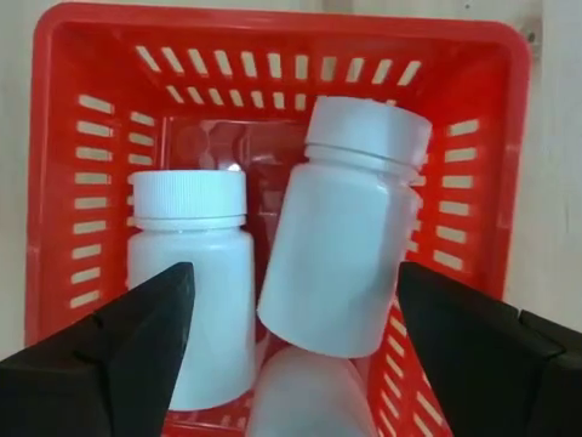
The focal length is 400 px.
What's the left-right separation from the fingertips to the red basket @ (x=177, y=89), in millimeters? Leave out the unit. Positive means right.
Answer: -40
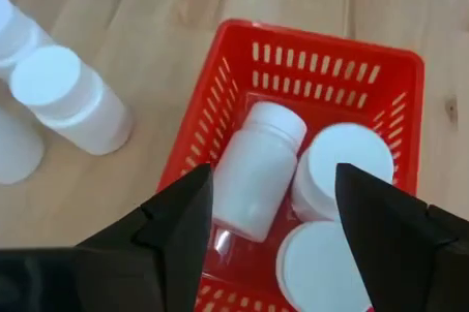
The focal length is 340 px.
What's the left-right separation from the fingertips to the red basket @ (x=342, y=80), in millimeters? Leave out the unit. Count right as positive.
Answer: +46
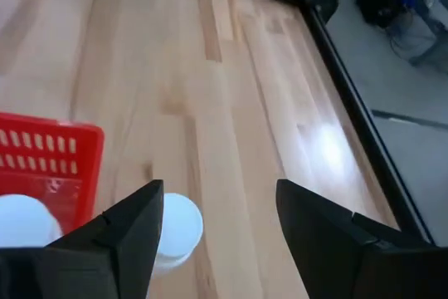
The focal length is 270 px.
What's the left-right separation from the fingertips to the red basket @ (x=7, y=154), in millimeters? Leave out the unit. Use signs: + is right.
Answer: -146
